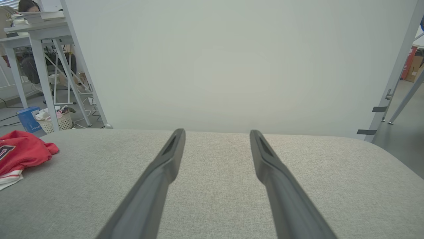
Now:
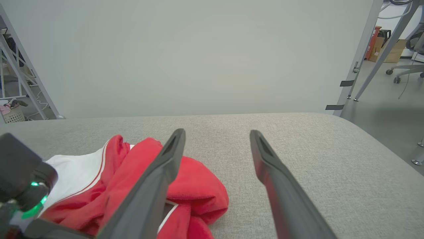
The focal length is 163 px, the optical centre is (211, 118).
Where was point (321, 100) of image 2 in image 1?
[352, 125]
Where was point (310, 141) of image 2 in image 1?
[341, 166]
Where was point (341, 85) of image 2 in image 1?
[373, 110]
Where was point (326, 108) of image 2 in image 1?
[358, 132]
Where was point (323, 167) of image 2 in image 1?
[354, 191]
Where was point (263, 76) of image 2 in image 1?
[293, 99]
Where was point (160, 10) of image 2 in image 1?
[204, 41]
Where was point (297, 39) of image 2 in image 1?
[329, 66]
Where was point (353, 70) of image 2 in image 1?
[386, 97]
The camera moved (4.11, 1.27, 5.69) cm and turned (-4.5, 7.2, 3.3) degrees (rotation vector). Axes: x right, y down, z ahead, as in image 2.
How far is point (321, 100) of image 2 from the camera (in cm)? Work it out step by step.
Match in image 1: (352, 125)
Lens distortion: small
Without the rotation = (352, 125) rotated by (4.5, -7.2, -3.3) degrees = (320, 105)
Disparity in y = 105 − 100 = 5 px, too small to triangulate
Estimated depth ≈ 59.4 cm
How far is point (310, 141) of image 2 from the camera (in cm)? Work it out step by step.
Match in image 1: (341, 166)
Lens distortion: small
Without the rotation = (341, 166) rotated by (4.5, -7.2, -3.3) degrees = (310, 143)
Disparity in y = 143 − 141 = 2 px, too small to triangulate
Estimated depth ≈ 31.1 cm
